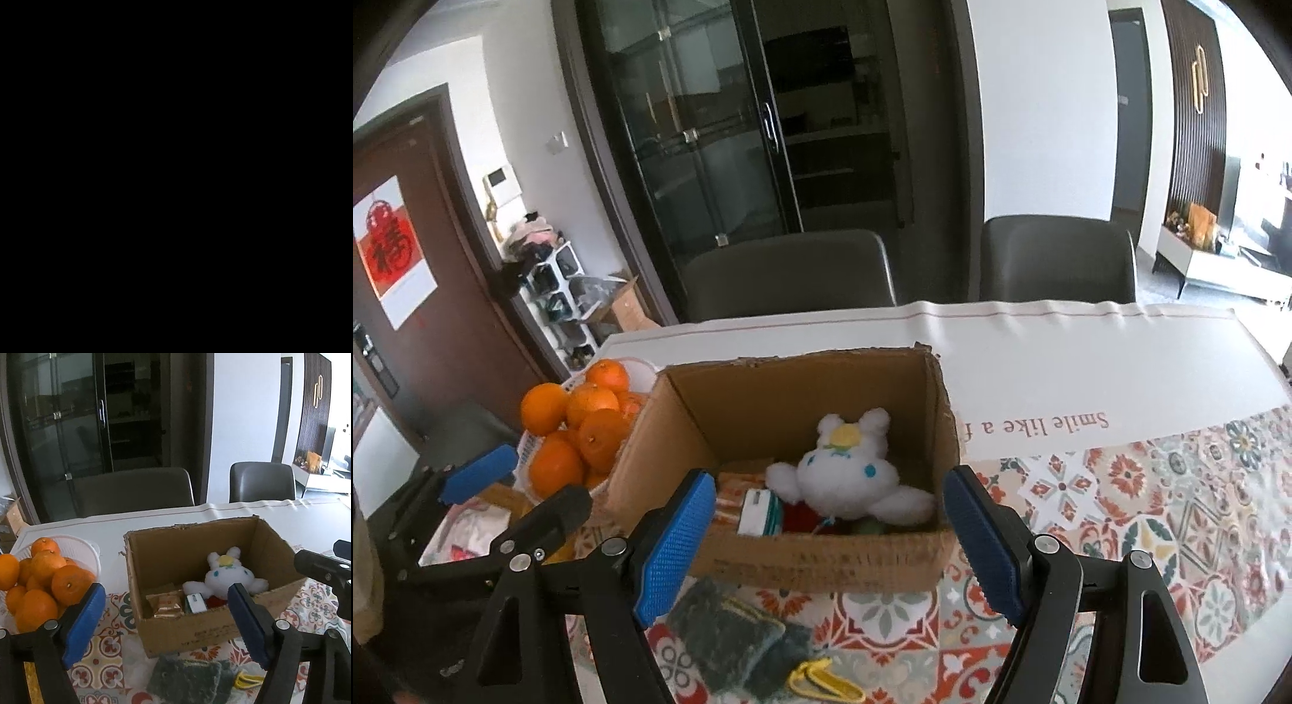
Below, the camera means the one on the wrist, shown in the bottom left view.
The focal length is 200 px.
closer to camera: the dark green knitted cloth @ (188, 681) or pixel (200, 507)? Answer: The dark green knitted cloth @ (188, 681)
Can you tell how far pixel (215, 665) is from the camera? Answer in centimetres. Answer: 23.1 centimetres
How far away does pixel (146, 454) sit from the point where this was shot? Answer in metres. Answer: 3.020 metres
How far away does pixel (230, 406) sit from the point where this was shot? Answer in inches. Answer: 46.1 inches
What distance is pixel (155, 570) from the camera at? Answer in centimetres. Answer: 33.9 centimetres
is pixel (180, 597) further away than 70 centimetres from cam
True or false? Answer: False
